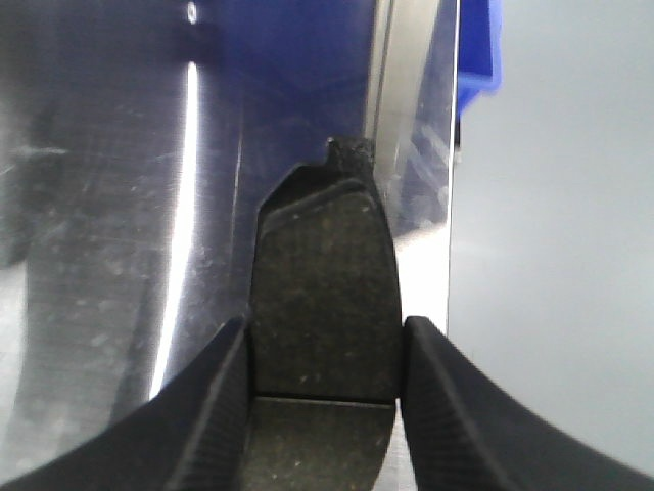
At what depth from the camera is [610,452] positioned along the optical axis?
3.337ft

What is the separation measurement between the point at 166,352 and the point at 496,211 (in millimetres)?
972

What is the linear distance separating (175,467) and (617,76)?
1481 mm

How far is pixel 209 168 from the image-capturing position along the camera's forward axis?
0.354 metres

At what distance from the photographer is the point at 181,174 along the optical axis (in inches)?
13.86

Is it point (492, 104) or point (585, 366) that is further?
point (492, 104)

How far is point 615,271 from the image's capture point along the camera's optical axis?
1.115m

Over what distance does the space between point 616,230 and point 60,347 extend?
1158 millimetres

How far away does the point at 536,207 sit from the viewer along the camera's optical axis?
1154 mm

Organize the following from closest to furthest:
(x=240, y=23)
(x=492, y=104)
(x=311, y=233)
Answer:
(x=311, y=233) < (x=240, y=23) < (x=492, y=104)

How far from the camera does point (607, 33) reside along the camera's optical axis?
1314 mm

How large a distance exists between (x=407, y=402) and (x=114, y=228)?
0.277m

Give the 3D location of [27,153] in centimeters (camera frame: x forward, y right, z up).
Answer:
(35.6, -20.9, 5.3)

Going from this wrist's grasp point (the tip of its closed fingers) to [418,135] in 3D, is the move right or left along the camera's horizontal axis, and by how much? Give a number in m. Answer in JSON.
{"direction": "right", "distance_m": 0.066}

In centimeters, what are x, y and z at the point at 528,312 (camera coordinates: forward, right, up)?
(107.7, 42.9, -17.6)

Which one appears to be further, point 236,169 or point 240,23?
point 240,23

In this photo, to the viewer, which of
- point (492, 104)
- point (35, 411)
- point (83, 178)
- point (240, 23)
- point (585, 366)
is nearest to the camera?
point (35, 411)

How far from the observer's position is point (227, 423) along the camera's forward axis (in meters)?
0.094

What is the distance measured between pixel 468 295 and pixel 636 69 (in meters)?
0.747

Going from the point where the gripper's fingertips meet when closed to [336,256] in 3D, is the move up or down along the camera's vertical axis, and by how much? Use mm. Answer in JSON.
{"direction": "up", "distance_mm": 24}

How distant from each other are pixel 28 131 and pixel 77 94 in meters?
0.043

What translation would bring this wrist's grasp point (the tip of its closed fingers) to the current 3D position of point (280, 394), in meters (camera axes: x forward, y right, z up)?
(-0.008, -0.010, -0.007)

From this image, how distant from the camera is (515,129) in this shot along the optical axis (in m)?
1.210

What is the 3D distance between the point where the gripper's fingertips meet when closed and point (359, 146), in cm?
5.2

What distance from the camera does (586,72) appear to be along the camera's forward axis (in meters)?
1.268

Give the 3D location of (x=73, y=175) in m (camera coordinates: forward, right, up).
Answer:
(0.351, -0.175, 0.037)
